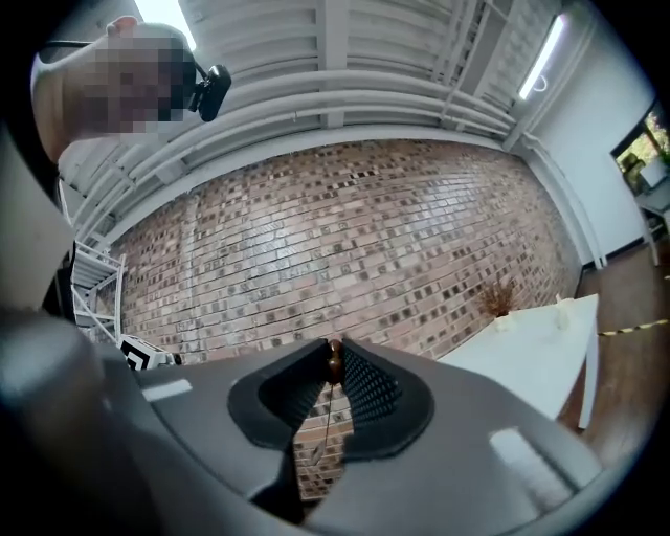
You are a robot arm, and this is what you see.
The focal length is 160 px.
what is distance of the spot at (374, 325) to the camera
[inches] 27.4
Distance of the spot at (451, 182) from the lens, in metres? 1.029
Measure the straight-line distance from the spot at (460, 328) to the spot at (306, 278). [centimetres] 85.5
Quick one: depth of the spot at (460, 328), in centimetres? 68.4
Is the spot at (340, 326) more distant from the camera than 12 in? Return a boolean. true
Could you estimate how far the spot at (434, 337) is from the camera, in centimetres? 67.3
